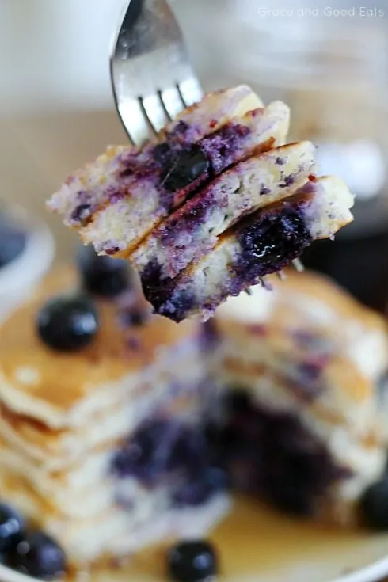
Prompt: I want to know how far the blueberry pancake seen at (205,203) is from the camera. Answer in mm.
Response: 196

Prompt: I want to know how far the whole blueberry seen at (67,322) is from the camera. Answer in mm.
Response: 268

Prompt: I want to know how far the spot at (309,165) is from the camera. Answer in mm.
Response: 195

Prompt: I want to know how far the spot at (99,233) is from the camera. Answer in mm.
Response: 201

